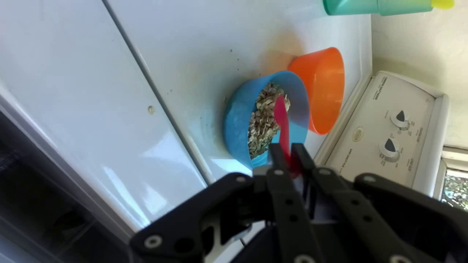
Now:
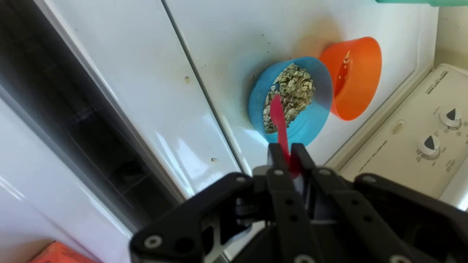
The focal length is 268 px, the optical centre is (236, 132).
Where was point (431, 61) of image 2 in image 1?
[371, 70]
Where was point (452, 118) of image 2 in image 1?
[402, 119]
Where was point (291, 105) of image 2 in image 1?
[268, 125]
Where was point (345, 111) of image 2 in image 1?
[319, 125]
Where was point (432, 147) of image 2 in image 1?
[393, 149]
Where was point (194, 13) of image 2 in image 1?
[152, 27]
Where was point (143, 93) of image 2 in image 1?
[93, 134]
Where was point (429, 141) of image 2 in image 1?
[389, 144]
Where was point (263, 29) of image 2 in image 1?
[231, 43]
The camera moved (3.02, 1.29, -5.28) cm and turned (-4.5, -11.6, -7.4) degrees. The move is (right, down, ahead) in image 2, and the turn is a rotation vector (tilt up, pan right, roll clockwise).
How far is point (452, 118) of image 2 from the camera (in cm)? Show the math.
Match in image 1: (402, 119)
Lens distortion: small
Corrected for the turn = (402, 119) rotated by (4.5, 11.6, 7.4) degrees = (492, 123)
Shift in x = 492 − 452 = 40 px
Pixels from centre = 492 − 236 = 256 px
Depth = (focal length × move right − pixels from centre × move ahead) / shift = (268 × 3.02 − 256 × (-5.28)) / 40 = (809.36 − (-1351.68)) / 40 = 2161.04 / 40 = 54.0 cm
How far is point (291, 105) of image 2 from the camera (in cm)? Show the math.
Match in image 1: (268, 125)
Lens distortion: small
Corrected for the turn = (268, 125) rotated by (4.5, 11.6, 7.4) degrees = (327, 111)
Shift in x = 327 − 291 = 36 px
Pixels from centre = 327 − 236 = 91 px
Depth = (focal length × move right − pixels from centre × move ahead) / shift = (268 × 3.02 − 91 × (-5.28)) / 36 = (809.36 − (-480.48)) / 36 = 1289.84 / 36 = 35.8 cm
